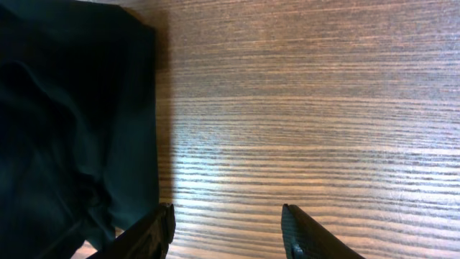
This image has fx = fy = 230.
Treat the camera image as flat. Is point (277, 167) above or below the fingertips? Above
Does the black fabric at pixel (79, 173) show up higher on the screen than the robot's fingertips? Yes
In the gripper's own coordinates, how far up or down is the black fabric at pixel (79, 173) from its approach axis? 1.7 in down
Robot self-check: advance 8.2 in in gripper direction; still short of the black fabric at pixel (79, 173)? No
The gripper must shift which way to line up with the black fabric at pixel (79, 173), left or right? Left
